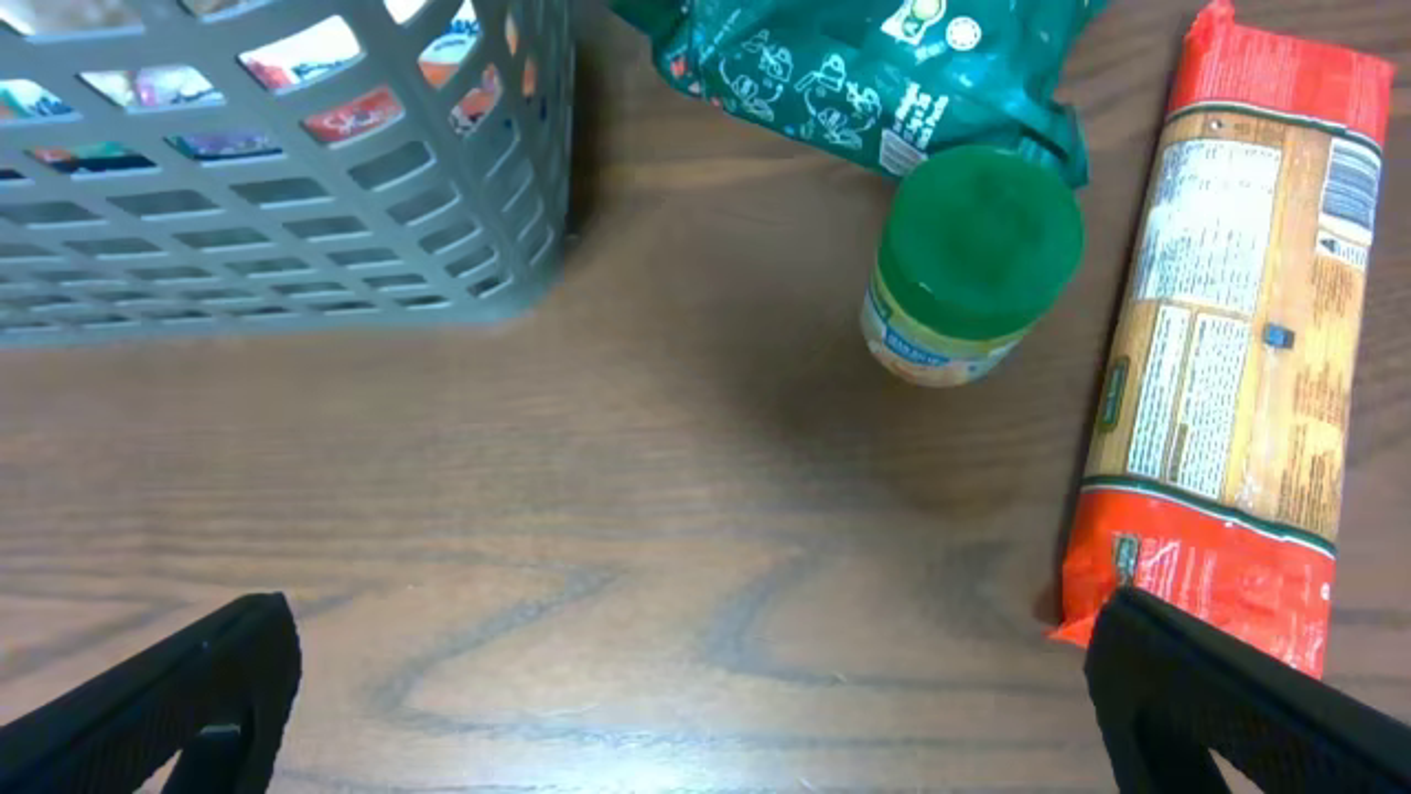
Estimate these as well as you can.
If you slide a sheet of paper down over the printed photo from its top edge, which of the green-lidded jar or the teal packet at <889, 80> gets hidden first?
the teal packet
Sliding the camera sideways to get the green-lidded jar out of the shot quickest, which way should it move, left or right?
left
Would the horizontal pixel coordinate of the centre be larger than that of the green-lidded jar?
no
